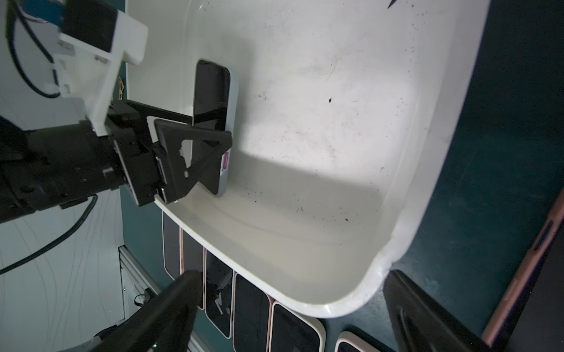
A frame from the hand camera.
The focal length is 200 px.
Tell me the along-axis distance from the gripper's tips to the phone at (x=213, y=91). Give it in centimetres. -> Close to 18.1 cm.
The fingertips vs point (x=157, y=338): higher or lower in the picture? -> The fingertips are higher in the picture.
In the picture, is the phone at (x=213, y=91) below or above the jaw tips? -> The phone at (x=213, y=91) appears above the jaw tips in the picture.
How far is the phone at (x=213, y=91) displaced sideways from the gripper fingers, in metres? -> My estimate is 0.087 m to the left.
